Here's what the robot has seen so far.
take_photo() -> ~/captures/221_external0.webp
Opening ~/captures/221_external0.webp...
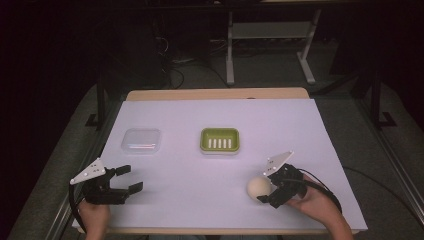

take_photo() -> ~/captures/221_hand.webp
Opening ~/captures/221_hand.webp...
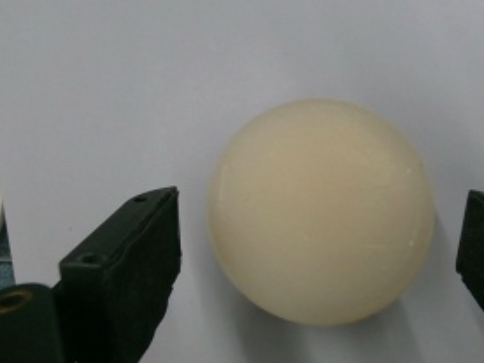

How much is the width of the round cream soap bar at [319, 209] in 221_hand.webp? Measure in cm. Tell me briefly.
It measures about 6.3 centimetres.
